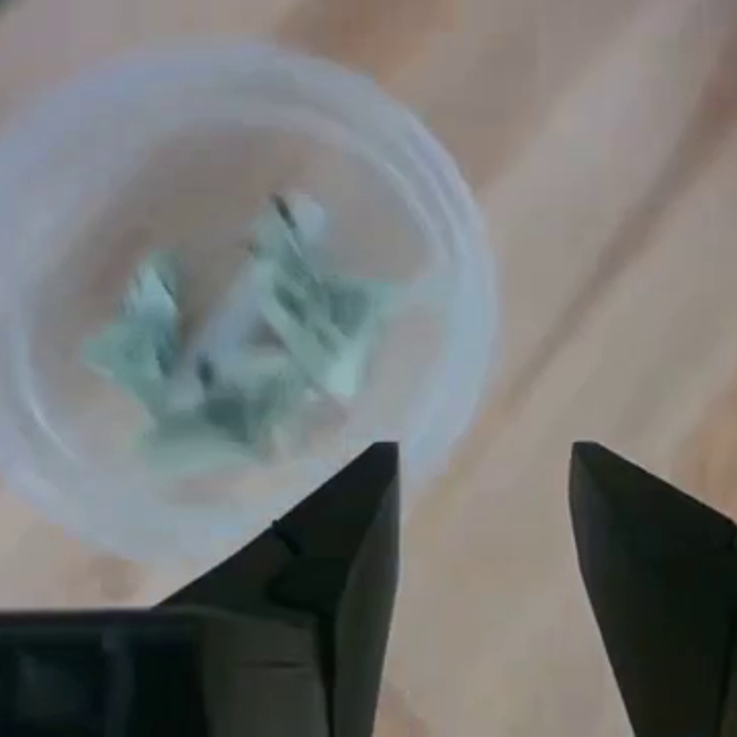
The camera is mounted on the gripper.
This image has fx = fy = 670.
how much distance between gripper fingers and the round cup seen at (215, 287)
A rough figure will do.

Around 11cm to the round cup seen at (215, 287).

